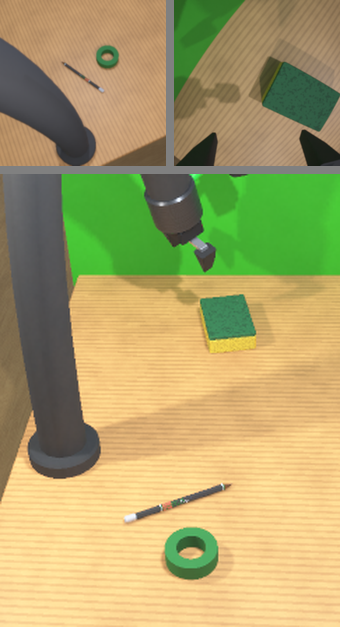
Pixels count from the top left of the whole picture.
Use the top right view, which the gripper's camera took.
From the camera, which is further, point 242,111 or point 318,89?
point 242,111

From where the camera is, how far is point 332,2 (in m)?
0.201

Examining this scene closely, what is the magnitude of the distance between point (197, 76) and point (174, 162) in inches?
46.99

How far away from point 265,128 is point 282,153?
2.44 inches

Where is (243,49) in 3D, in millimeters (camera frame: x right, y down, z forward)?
(-20, -50, 212)

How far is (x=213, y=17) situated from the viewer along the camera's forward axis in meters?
0.155

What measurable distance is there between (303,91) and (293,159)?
0.142 metres

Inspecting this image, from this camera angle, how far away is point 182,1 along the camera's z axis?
0.287ft

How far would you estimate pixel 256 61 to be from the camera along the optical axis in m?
0.215

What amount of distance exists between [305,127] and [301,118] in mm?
46

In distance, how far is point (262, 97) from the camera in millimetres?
222

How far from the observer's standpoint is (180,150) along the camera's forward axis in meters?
0.237

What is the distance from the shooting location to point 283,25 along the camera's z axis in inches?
8.16

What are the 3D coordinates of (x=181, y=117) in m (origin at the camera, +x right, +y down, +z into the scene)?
(-0.134, 0.063, 0.227)

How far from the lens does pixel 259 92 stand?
221mm

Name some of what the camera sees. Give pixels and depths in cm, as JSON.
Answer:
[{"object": "sponge", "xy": [300, 97], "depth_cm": 19.2}]
